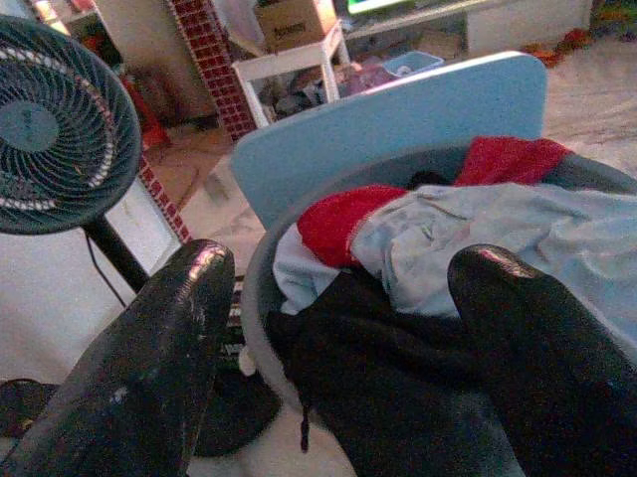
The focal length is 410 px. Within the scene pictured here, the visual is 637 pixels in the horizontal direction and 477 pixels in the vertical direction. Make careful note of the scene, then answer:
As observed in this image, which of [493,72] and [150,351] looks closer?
[150,351]

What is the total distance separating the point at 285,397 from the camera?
0.802 feet

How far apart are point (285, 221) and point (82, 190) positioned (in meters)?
0.376

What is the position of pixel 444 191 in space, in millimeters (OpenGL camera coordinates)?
(94, 35, -314)

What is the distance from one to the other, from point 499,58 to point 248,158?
0.307 metres

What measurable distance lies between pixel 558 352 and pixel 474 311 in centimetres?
2.7

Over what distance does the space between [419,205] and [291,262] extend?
0.110 metres

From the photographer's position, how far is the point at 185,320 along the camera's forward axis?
0.231 ft

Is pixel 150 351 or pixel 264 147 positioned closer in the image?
pixel 150 351

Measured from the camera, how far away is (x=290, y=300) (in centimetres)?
31.4

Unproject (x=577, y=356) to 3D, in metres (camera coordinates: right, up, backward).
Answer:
(0.040, -0.019, -0.063)

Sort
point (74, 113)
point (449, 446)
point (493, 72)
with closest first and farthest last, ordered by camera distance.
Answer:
1. point (449, 446)
2. point (493, 72)
3. point (74, 113)

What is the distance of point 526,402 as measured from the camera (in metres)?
0.074

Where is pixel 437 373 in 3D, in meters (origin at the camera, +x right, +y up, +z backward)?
(0.058, -0.070, -0.206)

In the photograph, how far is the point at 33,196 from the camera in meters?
0.560

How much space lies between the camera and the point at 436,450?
184 millimetres

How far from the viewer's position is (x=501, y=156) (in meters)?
0.379

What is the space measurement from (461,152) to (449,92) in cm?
7.6

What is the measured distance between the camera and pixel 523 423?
0.244 ft

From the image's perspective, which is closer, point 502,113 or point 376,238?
point 376,238

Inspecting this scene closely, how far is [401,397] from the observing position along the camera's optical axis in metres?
0.201

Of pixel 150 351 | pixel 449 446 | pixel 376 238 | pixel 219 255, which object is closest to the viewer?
pixel 150 351
